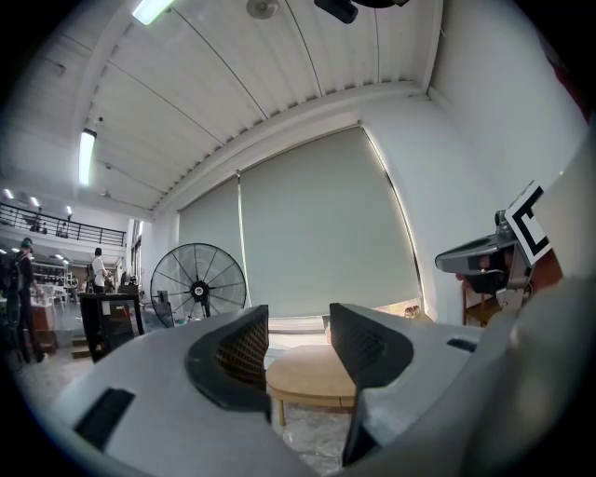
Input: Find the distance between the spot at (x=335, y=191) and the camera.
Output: ~1.35 meters
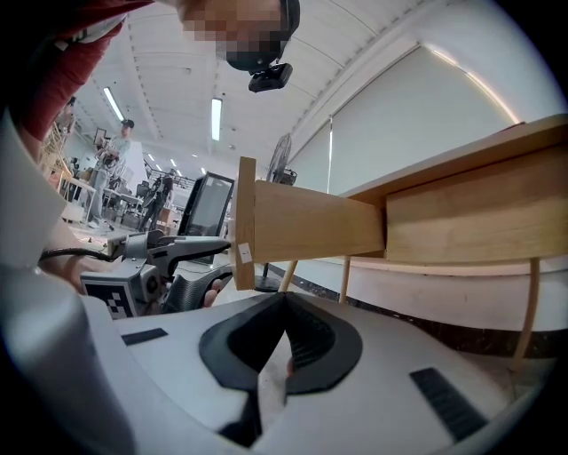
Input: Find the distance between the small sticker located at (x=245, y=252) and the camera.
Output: ~0.11 meters
